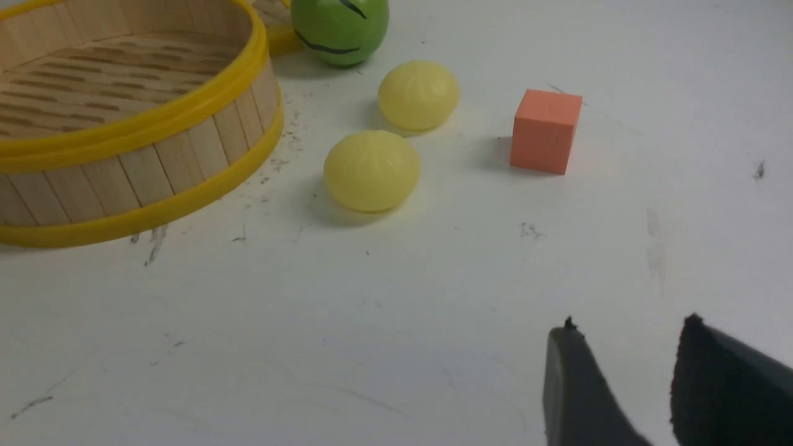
Determine whether the matte orange cube at pixel 546,116 is narrower than 2 centimeters. Reply YES or NO. NO
i need the depth for the matte orange cube at pixel 546,116
(Unit: centimetres) Round it. 32 centimeters
Report the depth value at the basket at pixel 141,116. (Unit: centimetres) Round it. 29 centimeters
